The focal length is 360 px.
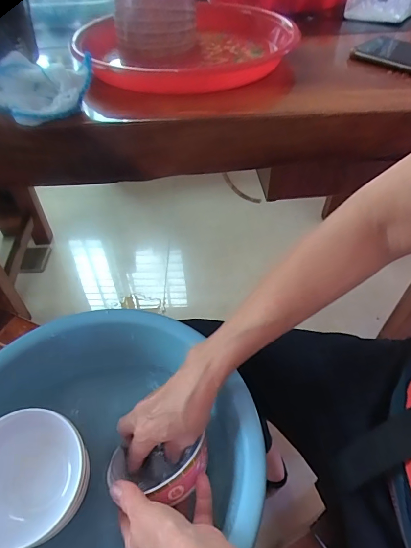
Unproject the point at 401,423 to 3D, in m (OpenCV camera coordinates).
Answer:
(0.154, 0.118, 0.288)

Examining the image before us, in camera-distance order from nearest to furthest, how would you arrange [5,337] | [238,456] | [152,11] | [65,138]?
1. [238,456]
2. [65,138]
3. [152,11]
4. [5,337]

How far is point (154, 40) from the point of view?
0.499m

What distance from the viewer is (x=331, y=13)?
0.678 m

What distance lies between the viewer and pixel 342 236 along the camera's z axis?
0.321 meters

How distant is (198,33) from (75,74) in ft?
0.835

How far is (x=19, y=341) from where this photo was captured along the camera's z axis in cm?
41.2

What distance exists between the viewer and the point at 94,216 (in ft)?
4.361

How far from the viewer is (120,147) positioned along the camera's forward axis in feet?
1.297

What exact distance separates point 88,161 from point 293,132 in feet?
0.752

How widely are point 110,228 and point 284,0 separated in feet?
3.089

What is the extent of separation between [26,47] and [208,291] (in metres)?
0.886

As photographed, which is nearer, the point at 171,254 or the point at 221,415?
the point at 221,415

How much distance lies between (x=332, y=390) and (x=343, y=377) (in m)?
0.020

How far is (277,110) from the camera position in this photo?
1.298 feet

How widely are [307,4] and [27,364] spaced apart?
0.750m

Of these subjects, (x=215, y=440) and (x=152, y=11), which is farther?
(x=152, y=11)

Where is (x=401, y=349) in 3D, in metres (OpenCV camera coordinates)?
(0.218, 0.084, 0.410)

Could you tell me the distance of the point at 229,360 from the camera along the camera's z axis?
0.333 meters

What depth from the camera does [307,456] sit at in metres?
0.409

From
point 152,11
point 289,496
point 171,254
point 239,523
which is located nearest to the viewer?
point 239,523

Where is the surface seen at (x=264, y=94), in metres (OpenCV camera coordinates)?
(0.070, -0.211, 0.433)

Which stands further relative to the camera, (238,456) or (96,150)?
(96,150)
